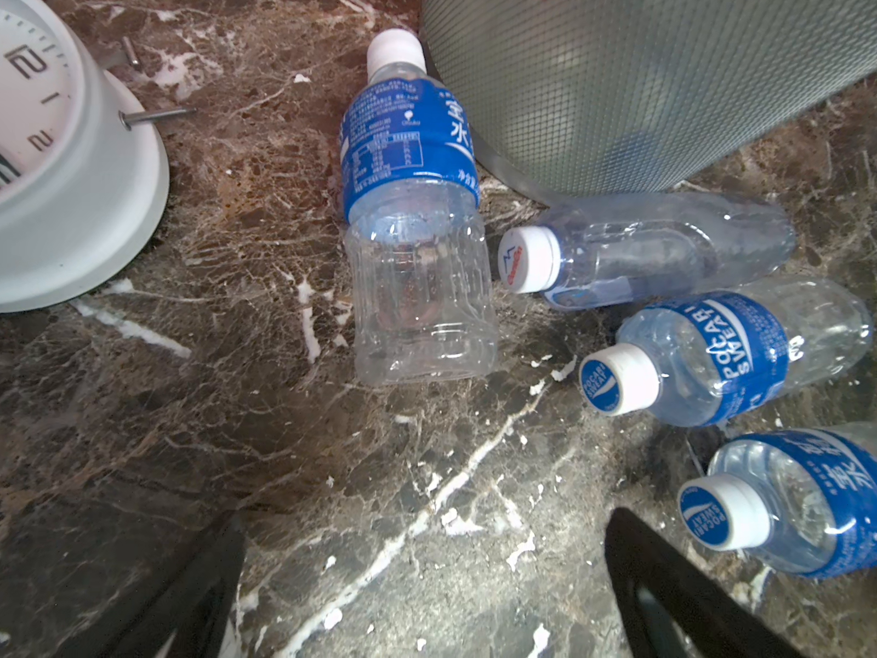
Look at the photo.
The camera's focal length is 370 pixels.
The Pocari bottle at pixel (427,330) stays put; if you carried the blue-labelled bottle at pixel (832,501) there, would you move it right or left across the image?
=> left
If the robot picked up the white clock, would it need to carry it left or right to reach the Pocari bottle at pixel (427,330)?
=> right
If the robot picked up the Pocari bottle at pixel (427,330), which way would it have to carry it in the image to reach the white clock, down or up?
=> up
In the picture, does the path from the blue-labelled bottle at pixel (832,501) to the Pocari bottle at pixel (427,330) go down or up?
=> up
